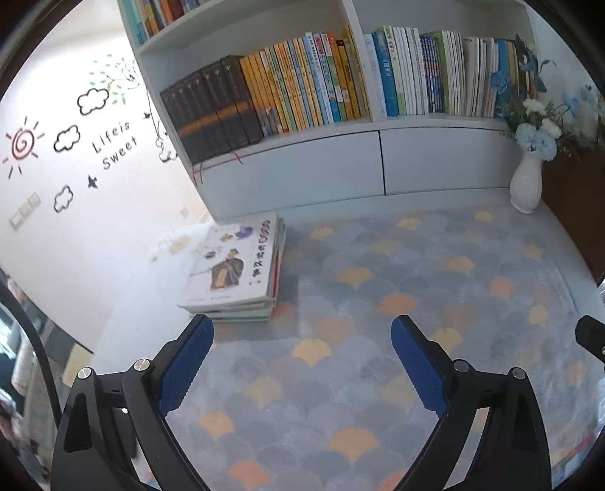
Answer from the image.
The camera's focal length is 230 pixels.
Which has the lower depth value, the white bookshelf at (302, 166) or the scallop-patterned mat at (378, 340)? the scallop-patterned mat
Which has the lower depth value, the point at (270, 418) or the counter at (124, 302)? the point at (270, 418)
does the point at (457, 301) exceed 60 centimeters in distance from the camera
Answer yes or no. no
